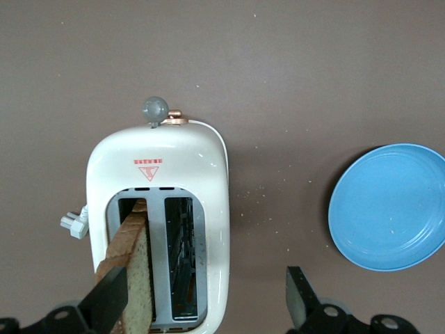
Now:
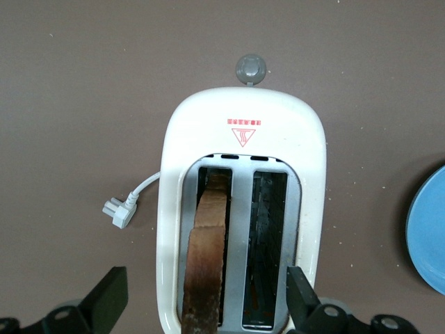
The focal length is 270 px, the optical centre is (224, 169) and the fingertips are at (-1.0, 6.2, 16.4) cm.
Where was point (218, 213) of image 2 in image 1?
[127, 242]
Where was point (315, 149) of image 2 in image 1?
[211, 177]
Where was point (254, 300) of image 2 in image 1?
[190, 294]
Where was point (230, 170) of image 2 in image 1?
[144, 199]
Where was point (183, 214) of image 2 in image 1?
[110, 239]
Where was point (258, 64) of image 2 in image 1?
[159, 105]
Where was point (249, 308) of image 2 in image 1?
[183, 302]
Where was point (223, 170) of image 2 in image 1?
[139, 198]
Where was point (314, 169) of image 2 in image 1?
[212, 192]
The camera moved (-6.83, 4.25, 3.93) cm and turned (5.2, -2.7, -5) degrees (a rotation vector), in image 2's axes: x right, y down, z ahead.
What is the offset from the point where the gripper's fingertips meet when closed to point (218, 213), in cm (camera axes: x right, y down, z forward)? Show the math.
Match in image 1: (127, 242)
Lens distortion: small
With the camera's turn undone = (127, 242) rotated by (-5.2, 2.7, 5) degrees = (132, 259)
Disparity in x = 132 - 218 = -86 px
Pixels from centre = 132 - 224 = -92 px
Depth = (focal length * move right - pixels from centre * move ahead) / disparity = (270 * (-6.83) - (-92) * 3.93) / (-86) = (-1844.1 - (-361.56)) / (-86) = -1482.54 / (-86) = 17.2 cm
Right of the camera = (x - centre x) * depth / focal length = (218 - 224) * 17.2 / 270 = -0.4 cm
Down from the camera = (y - centre y) * depth / focal length = (213 - 169) * 17.2 / 270 = 2.8 cm
Offset = (right, down, depth) - fingertips = (-0.4, 2.8, 17.2) - (-1.0, 6.2, 16.4) = (0.6, -3.4, 0.8) cm
Between the fingers? no
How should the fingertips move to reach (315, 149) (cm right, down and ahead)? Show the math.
Match in image 1: (211, 177)
Lens distortion: small
With the camera's turn undone = (211, 177) rotated by (-5.2, 2.7, 5) degrees = (222, 201)
Disparity in x = 222 - 315 = -93 px
Pixels from centre = 222 - 224 = -2 px
Depth = (focal length * move right - pixels from centre * move ahead) / disparity = (270 * (-6.83) - (-2) * 3.93) / (-93) = (-1844.1 - (-7.86)) / (-93) = -1836.24 / (-93) = 19.7 cm
Right of the camera = (x - centre x) * depth / focal length = (315 - 224) * 19.7 / 270 = 6.6 cm
Down from the camera = (y - centre y) * depth / focal length = (149 - 169) * 19.7 / 270 = -1.5 cm
Offset = (right, down, depth) - fingertips = (6.6, -1.5, 19.7) - (-1.0, 6.2, 16.4) = (7.6, -7.7, 3.3) cm
Between the fingers? no
